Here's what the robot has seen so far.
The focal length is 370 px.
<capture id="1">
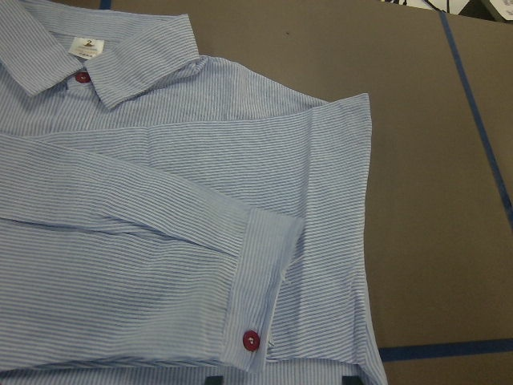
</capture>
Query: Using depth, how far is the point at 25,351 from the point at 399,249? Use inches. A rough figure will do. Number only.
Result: 11
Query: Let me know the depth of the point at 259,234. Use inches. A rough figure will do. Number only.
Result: 12
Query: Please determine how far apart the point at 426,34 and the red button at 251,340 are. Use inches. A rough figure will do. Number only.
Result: 16
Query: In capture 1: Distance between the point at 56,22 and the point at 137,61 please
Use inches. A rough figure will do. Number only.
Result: 4
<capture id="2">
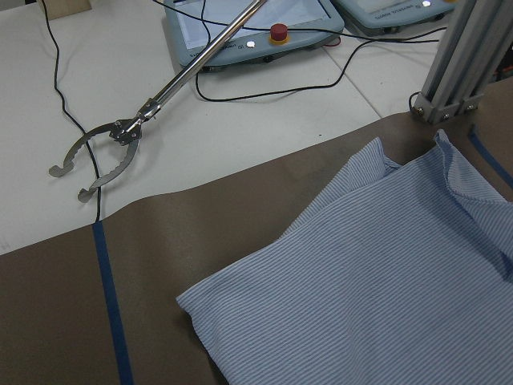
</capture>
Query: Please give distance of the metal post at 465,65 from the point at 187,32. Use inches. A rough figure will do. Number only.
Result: 19
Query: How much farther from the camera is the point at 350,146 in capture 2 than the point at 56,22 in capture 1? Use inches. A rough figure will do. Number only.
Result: 3
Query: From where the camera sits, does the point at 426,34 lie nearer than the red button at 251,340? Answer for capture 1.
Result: No
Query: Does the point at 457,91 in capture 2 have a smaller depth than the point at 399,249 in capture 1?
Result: No
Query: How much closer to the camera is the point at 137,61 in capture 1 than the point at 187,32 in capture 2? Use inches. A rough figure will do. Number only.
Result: 13
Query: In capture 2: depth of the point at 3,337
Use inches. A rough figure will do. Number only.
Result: 12
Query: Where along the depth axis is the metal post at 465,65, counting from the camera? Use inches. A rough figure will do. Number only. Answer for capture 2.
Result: 14
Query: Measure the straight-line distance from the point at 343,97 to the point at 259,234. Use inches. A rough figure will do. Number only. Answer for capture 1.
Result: 7
